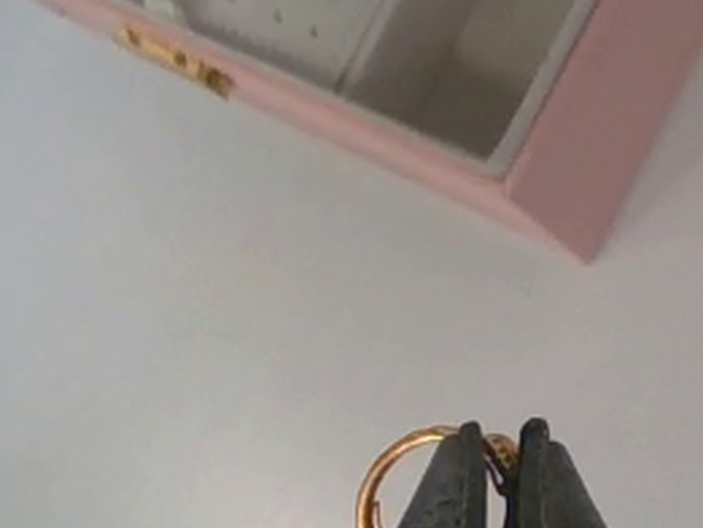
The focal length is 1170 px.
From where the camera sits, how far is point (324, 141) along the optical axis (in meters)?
0.391

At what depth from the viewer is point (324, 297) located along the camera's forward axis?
1.245ft

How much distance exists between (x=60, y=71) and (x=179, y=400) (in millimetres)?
136

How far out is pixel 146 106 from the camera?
1.403 feet

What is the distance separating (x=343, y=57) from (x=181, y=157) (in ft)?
0.421

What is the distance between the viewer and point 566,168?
29.6cm

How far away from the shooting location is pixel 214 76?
0.325 meters

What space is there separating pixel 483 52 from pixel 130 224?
156 millimetres

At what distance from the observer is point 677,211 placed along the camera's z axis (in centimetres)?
33.3

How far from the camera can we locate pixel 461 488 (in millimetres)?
121

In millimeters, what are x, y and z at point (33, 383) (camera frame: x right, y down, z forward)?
(-109, 43, 424)

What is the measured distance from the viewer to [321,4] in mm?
309

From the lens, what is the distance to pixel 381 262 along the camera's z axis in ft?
1.225

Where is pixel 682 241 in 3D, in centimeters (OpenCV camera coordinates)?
(9.7, -0.7, 33.1)

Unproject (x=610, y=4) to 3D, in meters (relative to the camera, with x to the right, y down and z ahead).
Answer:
(0.062, -0.062, 0.275)

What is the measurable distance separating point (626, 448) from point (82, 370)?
0.193 metres
